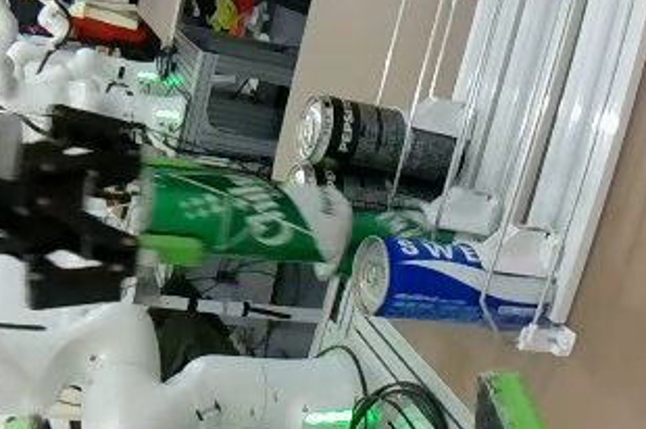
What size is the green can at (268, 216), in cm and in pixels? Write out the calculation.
True size ~ 13.9 cm
Opposite edges: (140, 212), (351, 220)
Apparent size = sqrt((351 - 140)**2 + (220 - 212)**2) = 211 px
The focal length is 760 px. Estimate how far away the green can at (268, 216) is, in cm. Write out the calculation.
Depth = focal length * true size / apparent size = 760 * 13.9 / 211 = 50.1 cm
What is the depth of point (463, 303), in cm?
48.0
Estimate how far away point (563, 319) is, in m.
0.503
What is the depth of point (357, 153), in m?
0.593
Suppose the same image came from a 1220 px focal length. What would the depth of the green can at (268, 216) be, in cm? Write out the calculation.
Depth = focal length * true size / apparent size = 1220 * 13.9 / 211 = 80.4 cm
